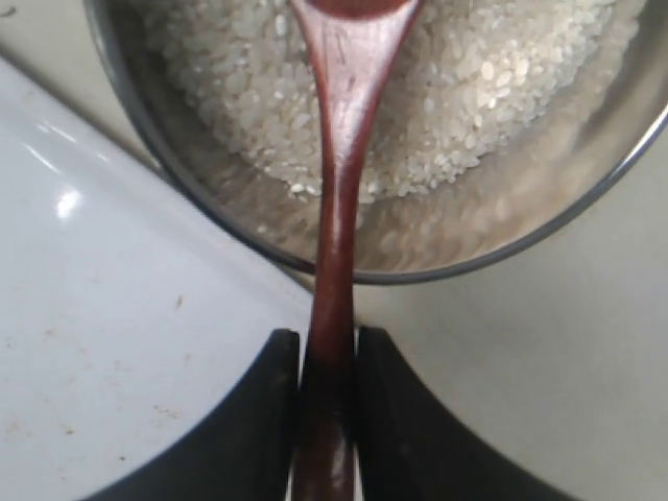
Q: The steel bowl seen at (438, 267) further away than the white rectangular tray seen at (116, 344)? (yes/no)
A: No
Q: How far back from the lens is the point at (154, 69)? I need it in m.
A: 0.101 meters
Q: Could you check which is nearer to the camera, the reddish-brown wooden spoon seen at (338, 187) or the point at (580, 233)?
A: The reddish-brown wooden spoon seen at (338, 187)
